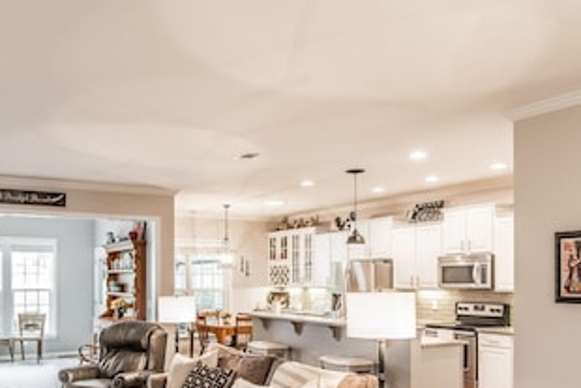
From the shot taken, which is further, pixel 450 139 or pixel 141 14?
pixel 450 139

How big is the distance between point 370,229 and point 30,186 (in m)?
4.78

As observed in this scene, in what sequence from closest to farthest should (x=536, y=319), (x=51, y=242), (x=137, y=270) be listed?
(x=536, y=319), (x=137, y=270), (x=51, y=242)

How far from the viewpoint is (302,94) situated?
3993 mm

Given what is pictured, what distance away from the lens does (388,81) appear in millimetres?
3802

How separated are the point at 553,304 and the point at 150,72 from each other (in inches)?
119

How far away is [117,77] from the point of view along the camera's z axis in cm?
353

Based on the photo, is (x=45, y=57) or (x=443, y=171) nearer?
(x=45, y=57)

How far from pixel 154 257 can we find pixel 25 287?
165 inches

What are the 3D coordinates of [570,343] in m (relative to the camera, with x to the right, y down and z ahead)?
(1.79, 0.99, 4.12)

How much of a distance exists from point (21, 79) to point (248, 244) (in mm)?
7822

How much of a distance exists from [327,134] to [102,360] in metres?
3.13

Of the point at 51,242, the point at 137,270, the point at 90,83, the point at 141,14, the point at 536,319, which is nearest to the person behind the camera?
the point at 141,14

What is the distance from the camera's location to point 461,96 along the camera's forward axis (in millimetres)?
4170

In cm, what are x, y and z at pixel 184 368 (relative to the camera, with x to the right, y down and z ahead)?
(-85, 140, 465)

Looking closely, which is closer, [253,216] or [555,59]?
[555,59]

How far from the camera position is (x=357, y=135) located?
16.8 feet

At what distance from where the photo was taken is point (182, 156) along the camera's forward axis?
5.65 meters

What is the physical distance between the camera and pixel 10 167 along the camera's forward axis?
5935 millimetres

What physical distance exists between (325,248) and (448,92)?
594 centimetres

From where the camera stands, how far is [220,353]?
4576 millimetres

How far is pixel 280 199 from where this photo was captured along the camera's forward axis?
8811mm

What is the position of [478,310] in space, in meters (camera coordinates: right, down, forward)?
(2.22, 1.42, 7.54)
